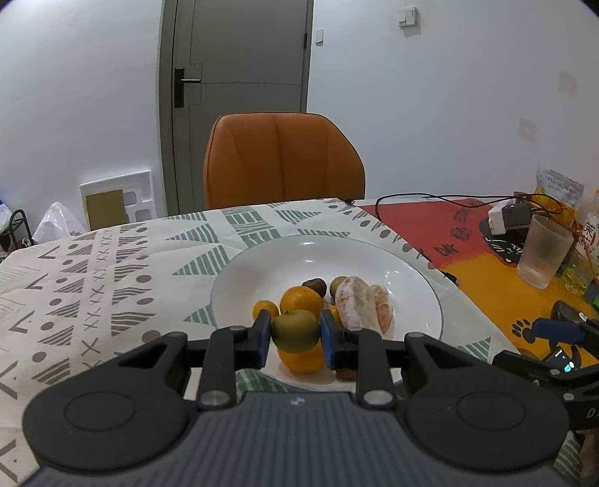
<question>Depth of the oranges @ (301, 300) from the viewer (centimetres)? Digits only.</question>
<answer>23.0</answer>
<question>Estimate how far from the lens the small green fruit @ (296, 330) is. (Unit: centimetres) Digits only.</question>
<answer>12.5</answer>
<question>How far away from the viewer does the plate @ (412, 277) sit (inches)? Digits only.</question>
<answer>10.6</answer>
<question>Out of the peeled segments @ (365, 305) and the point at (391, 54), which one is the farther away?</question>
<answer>point at (391, 54)</answer>
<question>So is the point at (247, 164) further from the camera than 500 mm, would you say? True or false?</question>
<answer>true</answer>
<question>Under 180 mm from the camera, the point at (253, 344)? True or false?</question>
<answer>true</answer>
